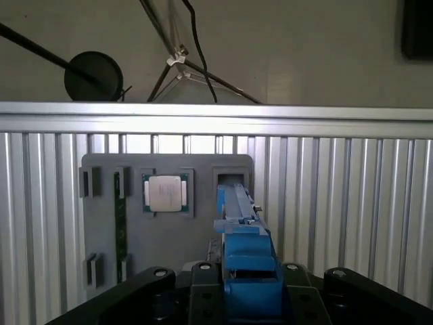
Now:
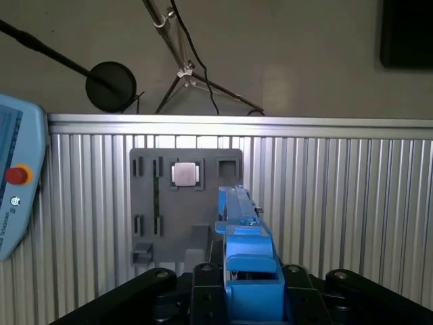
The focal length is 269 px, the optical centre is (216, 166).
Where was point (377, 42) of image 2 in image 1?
[398, 31]
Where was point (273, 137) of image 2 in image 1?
[298, 137]
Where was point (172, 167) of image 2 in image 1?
[146, 183]
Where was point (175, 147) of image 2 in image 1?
[151, 152]
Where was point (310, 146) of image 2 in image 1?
[353, 150]
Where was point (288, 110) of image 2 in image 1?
hidden
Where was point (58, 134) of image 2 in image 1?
out of view
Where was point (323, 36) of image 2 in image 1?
[337, 24]
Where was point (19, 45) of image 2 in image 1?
out of view
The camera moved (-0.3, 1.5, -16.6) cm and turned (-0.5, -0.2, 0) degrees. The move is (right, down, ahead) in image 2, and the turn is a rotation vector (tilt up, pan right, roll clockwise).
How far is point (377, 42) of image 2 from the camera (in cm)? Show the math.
Match in image 1: (398, 31)
Lens distortion: small
Without the rotation = (398, 31) rotated by (0.5, 0.2, 0) degrees = (400, 28)
Shift in x = 400 - 377 = 23 px
Pixels from centre = 400 - 216 = 184 px
Depth = (focal length * move right - pixels from centre * move ahead) / shift = (269 * (-0.3) - 184 * (-16.6)) / 23 = (-80.7 - (-3054.4)) / 23 = 2973.7 / 23 = 129.3 cm
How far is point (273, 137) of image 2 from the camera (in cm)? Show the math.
Match in image 1: (298, 137)
Lens distortion: small
Without the rotation = (298, 137) rotated by (0.5, 0.2, 0) degrees = (299, 135)
Shift in x = 299 - 273 = 26 px
Pixels from centre = 299 - 216 = 83 px
Depth = (focal length * move right - pixels from centre * move ahead) / shift = (269 * (-0.3) - 83 * (-16.6)) / 26 = (-80.7 - (-1377.8)) / 26 = 1297.1 / 26 = 49.9 cm
